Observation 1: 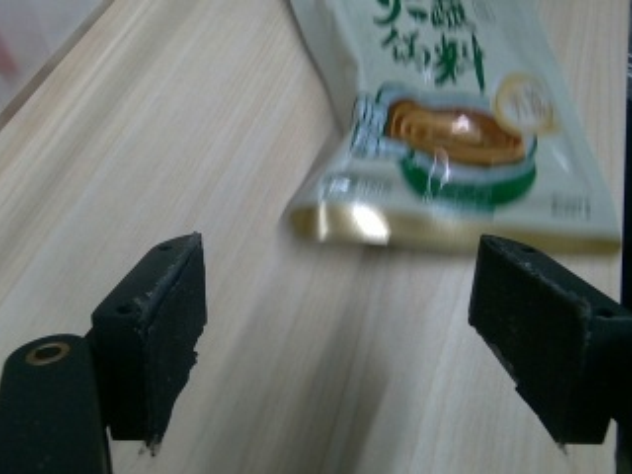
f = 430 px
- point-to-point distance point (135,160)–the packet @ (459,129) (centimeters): 12
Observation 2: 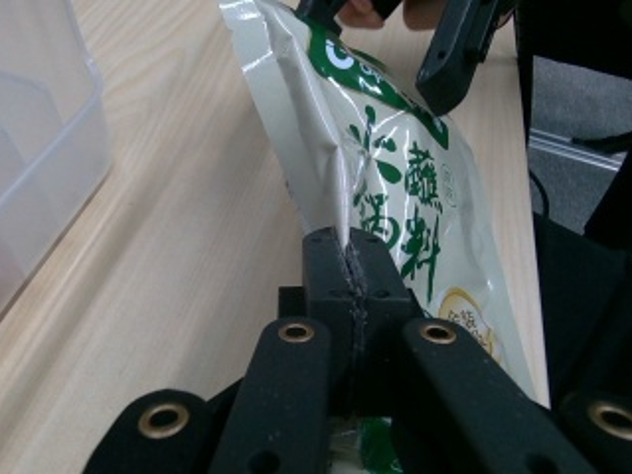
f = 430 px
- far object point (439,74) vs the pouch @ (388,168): point (439,74)
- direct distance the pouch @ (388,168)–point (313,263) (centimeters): 4
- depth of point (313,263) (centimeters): 9
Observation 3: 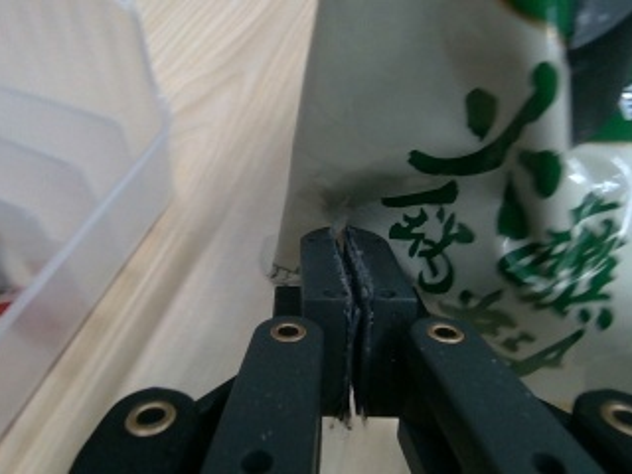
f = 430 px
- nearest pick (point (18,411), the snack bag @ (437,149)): snack bag @ (437,149)
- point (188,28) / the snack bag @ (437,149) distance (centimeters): 29
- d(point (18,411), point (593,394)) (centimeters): 18
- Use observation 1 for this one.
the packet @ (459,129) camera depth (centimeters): 15
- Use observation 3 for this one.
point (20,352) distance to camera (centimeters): 14
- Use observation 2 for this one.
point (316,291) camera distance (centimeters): 8
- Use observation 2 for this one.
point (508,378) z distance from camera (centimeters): 6
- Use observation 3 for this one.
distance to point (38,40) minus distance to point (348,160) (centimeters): 9
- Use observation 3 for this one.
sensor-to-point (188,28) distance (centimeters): 32
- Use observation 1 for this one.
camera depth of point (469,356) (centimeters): 14
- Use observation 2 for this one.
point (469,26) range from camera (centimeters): 14
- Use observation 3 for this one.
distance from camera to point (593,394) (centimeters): 6
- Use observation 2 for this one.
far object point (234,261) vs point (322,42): point (234,261)
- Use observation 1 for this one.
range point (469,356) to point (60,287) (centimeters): 13
